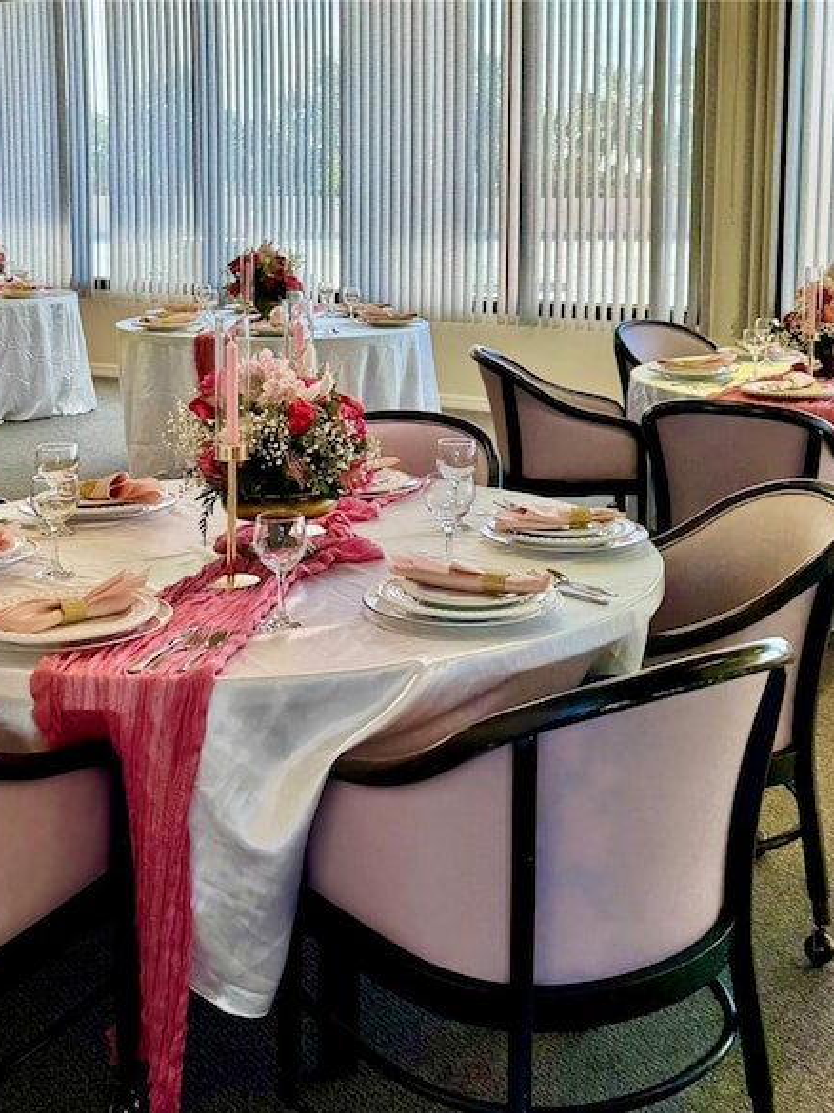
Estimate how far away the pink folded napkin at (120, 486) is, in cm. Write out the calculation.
Opposite edges: (79, 488), (161, 488)
Real size ≈ 16.8 cm
Size in the image = 161 − 79 = 82 px
Focal length ≈ 1410 px
Distance from the camera = focal length × real size ÷ size in the image = 1410 × 16.8 ÷ 82 = 288.9 cm
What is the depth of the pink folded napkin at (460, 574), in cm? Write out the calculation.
Opposite edges: (389, 567), (548, 588)
Real size ≈ 25.4 cm
Size in the image = √((548 − 389)² + (588 − 567)²) = 160 px
Distance from the camera = focal length × real size ÷ size in the image = 1410 × 25.4 ÷ 160 = 223.8 cm
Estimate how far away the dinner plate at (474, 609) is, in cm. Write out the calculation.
Opposite edges: (363, 601), (554, 610)
Real size ≈ 29.0 cm
Size in the image = √((554 − 363)² + (610 − 601)²) = 191 px
Distance from the camera = focal length × real size ÷ size in the image = 1410 × 29.0 ÷ 191 = 214.1 cm
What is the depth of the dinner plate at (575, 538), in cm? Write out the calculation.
Opposite edges: (484, 537), (649, 535)
Real size ≈ 30.3 cm
Size in the image = √((649 − 484)² + (537 − 535)²) = 165 px
Distance from the camera = focal length × real size ÷ size in the image = 1410 × 30.3 ÷ 165 = 258.9 cm
